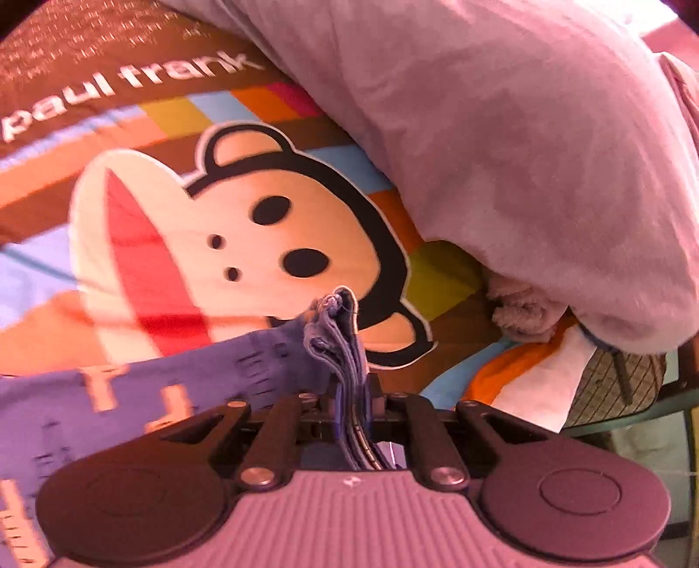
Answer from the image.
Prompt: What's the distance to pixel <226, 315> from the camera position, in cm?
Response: 24.7 cm

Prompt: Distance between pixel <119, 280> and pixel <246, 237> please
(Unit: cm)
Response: 12.4 cm

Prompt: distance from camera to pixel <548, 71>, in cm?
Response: 16.5 cm

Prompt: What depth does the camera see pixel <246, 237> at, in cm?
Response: 28.6 cm

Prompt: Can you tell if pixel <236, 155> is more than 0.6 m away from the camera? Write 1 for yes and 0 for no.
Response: 0

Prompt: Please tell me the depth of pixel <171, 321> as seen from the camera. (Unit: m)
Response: 0.225 m

